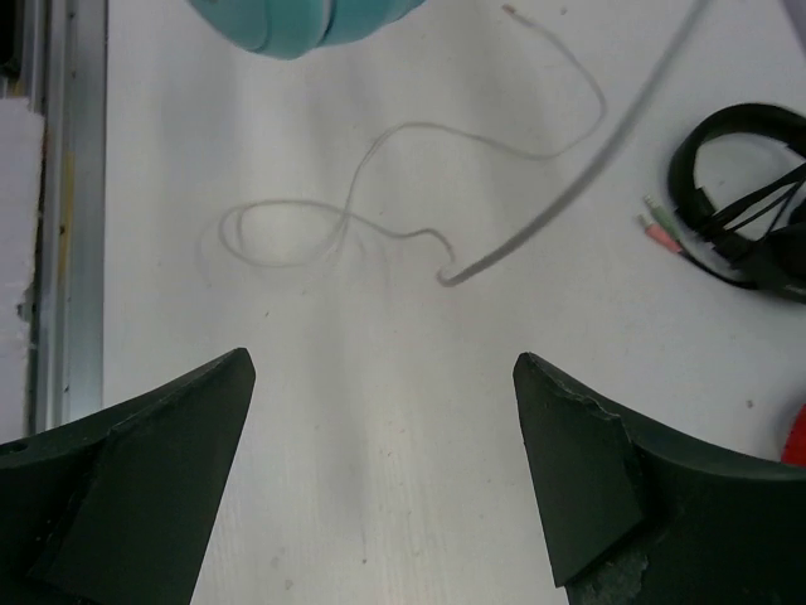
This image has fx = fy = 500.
Euclidean distance to the black headphones from fingertips:
0.385 meters.
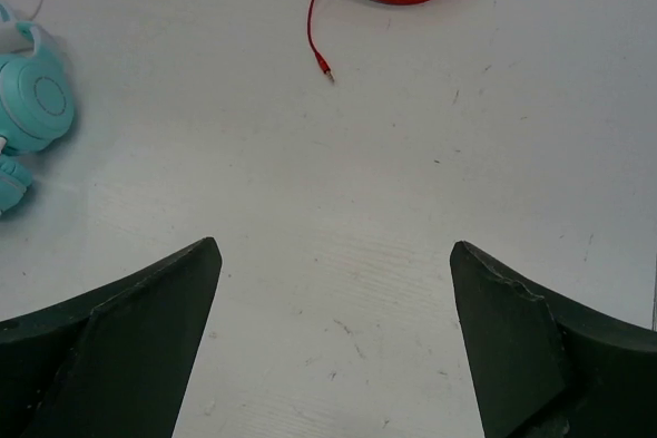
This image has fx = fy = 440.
Euclidean distance to the ear cup seen at <12, 175> from fingertips:
0.339 meters.
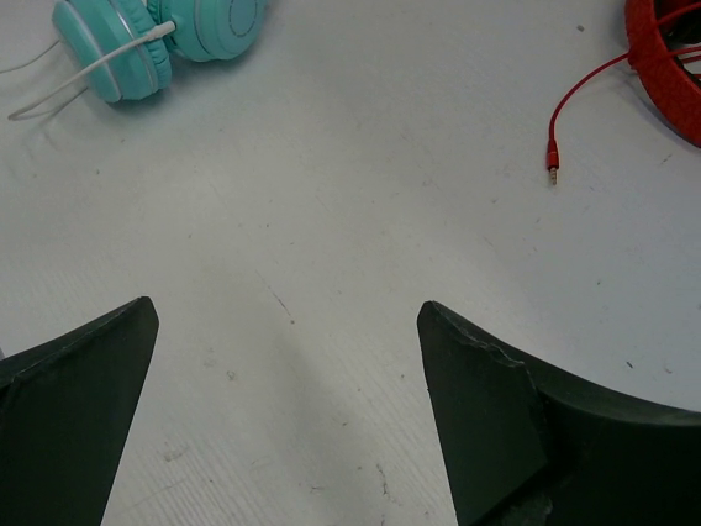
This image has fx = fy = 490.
Euclidean distance to the ear cup seen at <101, 14> from fingertips:
0.254 meters.
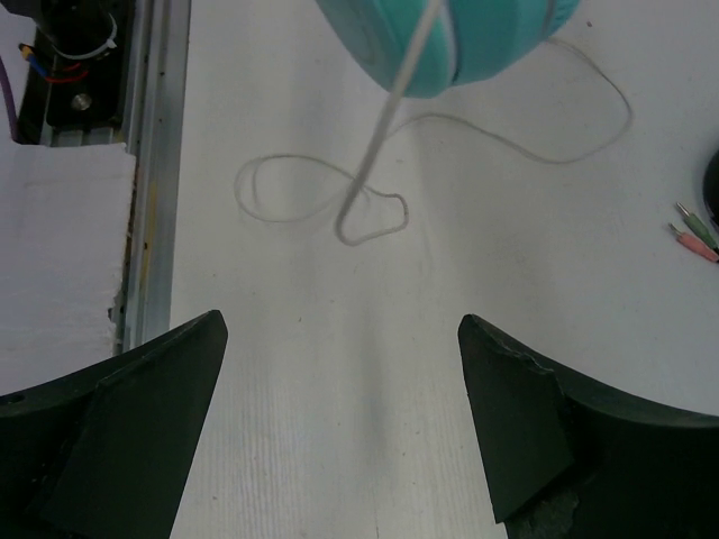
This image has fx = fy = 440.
Euclidean distance to the ear cup seen at <375, 28> from fingertips:
0.090 meters.
